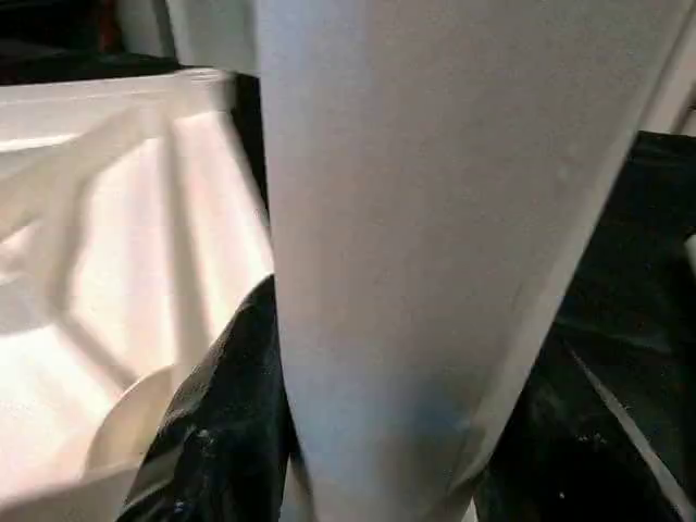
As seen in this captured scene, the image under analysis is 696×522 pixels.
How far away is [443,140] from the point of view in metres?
0.043

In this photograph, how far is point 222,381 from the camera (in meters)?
0.062

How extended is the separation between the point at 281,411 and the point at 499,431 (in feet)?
0.116

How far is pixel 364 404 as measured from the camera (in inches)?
2.41

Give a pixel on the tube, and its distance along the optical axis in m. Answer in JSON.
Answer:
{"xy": [436, 216], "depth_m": 0.047}

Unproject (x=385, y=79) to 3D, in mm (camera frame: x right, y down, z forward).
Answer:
(4, -17, 41)

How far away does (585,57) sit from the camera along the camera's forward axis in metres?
0.039

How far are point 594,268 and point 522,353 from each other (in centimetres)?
25.1

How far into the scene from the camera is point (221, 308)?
202mm

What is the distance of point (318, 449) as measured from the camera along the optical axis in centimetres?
7.0

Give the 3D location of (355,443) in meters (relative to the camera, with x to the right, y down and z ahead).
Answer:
(0.001, 0.027, 0.066)

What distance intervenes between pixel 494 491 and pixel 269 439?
41mm

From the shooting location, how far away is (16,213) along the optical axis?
0.275 m

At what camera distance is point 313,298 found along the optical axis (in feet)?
0.185

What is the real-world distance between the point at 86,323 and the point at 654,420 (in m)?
0.266

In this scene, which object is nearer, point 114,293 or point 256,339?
point 256,339

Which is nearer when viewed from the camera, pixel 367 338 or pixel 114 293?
pixel 367 338

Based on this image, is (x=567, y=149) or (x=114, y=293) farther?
(x=114, y=293)
